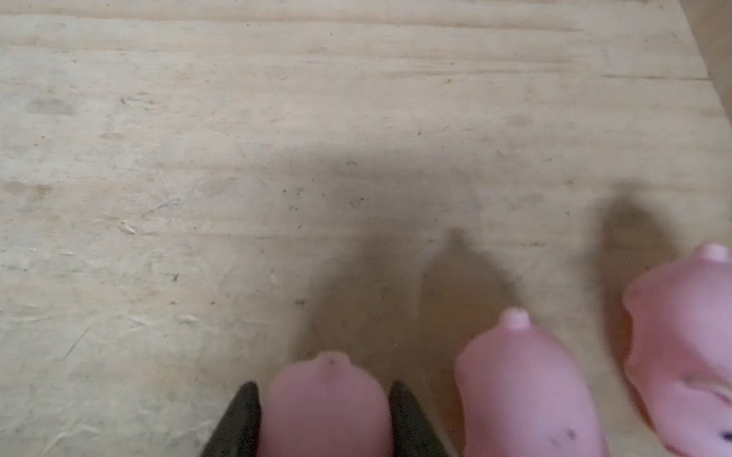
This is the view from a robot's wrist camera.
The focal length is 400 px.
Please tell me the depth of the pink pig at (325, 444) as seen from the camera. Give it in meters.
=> 0.082
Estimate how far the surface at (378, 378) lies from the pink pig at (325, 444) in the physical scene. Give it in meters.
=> 0.038
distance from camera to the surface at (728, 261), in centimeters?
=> 11.6
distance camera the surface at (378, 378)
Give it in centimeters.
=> 11.9
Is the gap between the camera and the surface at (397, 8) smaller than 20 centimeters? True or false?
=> True
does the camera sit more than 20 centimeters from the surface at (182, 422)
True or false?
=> False
